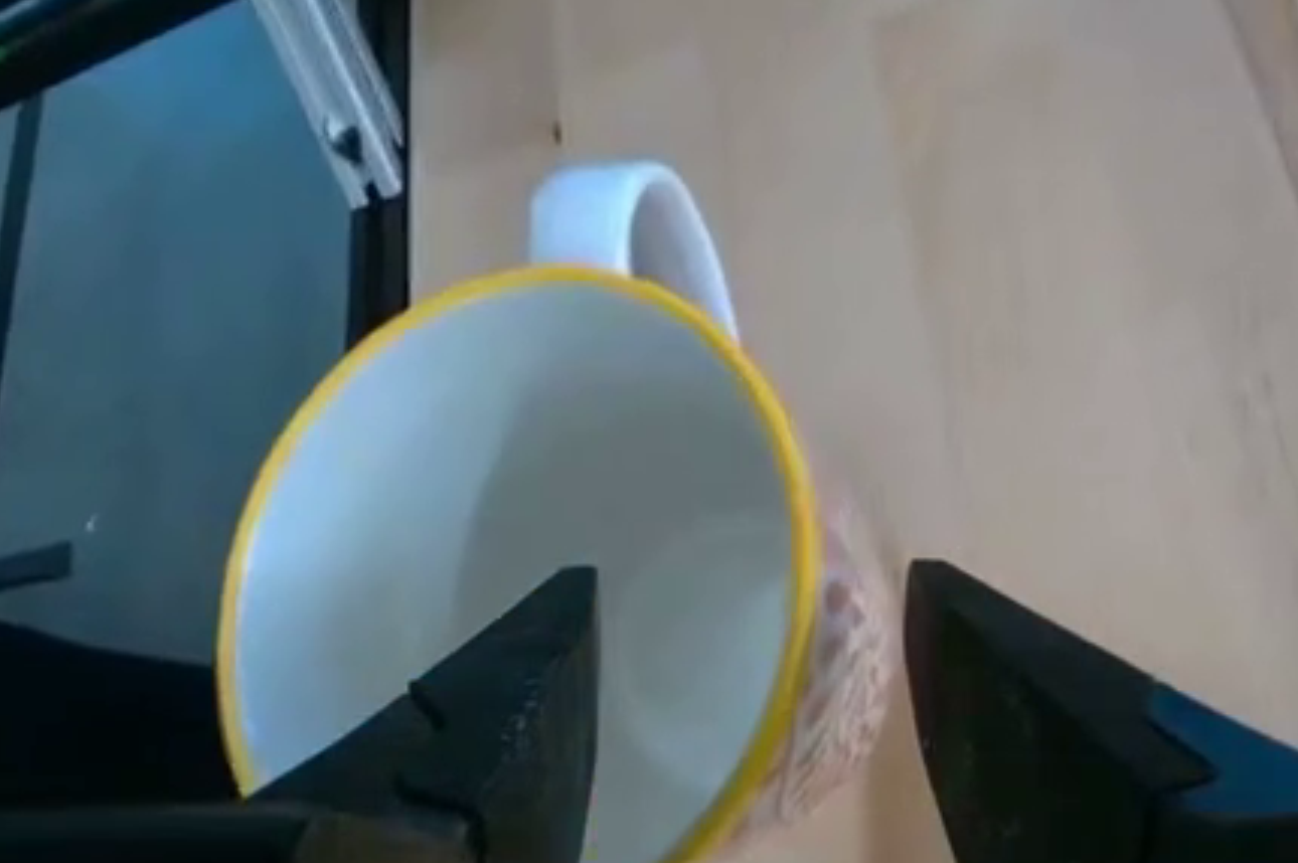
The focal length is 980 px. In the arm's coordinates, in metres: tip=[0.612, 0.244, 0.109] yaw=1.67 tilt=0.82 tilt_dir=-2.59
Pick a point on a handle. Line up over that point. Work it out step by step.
Handle: at (641, 209)
Spot straight below the gripper: (935, 693)
Offset right in the picture: about -0.019 m
Offset up in the picture: about 0.063 m
Picture right, in the arm's axes = (cos(yaw), sin(yaw)) = (cos(1.67), sin(1.67)) = (-0.099, 0.995)
Picture up, in the arm's axes = (-sin(yaw), cos(yaw)) = (-0.995, -0.099)
Move = offset right * picture right + offset up * picture up = -0.019 * (-0.099, 0.995) + 0.063 * (-0.995, -0.099) = (-0.061, -0.025) m
Target = tip + move = (0.612, 0.244) + (-0.061, -0.025) = (0.551, 0.219) m
Length of the move = sqrt((-0.061)^2 + (-0.025)^2) = 0.066 m
Lined up before moving (within 0.02 m)? 0.066 >= 0.02, so no
